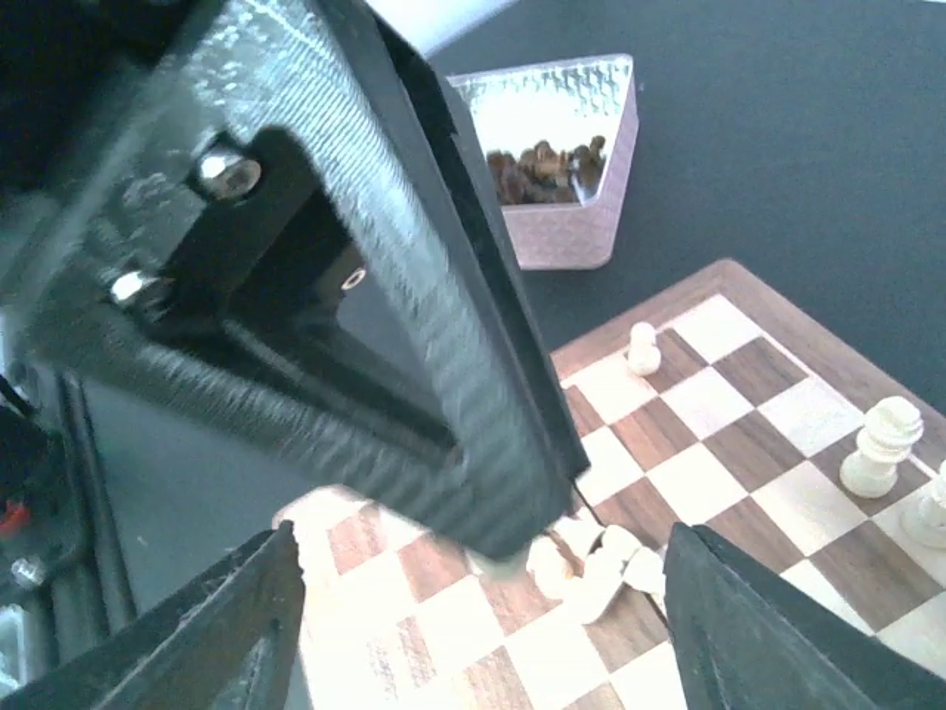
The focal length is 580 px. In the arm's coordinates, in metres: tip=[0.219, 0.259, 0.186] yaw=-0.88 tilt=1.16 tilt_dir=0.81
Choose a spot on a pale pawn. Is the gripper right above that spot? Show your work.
Pale pawn: pixel (924, 518)
Spot straight below the gripper: (483, 558)
Error right in the image ≈ 0.129 m
Error up in the image ≈ 0.057 m
Image right, in the arm's axes = (cos(yaw), sin(yaw)) = (cos(-0.88), sin(-0.88)) = (0.637, -0.771)
Image up, in the arm's axes = (-sin(yaw), cos(yaw)) = (0.771, 0.637)
Move = error right * image right + error up * image up = 0.129 * (0.637, -0.771) + 0.057 * (0.771, 0.637) = (0.126, -0.063) m
New position = tip + move = (0.219, 0.259) + (0.126, -0.063) = (0.345, 0.196) m
Length of the move = sqrt(0.126^2 + (-0.063)^2) = 0.141 m
Lined up (within 0.02 m)? 0.141 >= 0.02, so no
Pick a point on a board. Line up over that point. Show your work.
Board: pixel (730, 440)
Spot straight below the gripper: (483, 558)
Error right in the image ≈ 0.072 m
Error up in the image ≈ 0.101 m
Image right, in the arm's axes = (cos(yaw), sin(yaw)) = (cos(-0.88), sin(-0.88)) = (0.637, -0.771)
Image up, in the arm's axes = (-sin(yaw), cos(yaw)) = (0.771, 0.637)
Move = error right * image right + error up * image up = 0.072 * (0.637, -0.771) + 0.101 * (0.771, 0.637) = (0.124, 0.009) m
New position = tip + move = (0.219, 0.259) + (0.124, 0.009) = (0.343, 0.268) m
Length of the move = sqrt(0.124^2 + 0.009^2) = 0.124 m
Lined up before the move (within 0.02 m)? 0.124 >= 0.02, so no
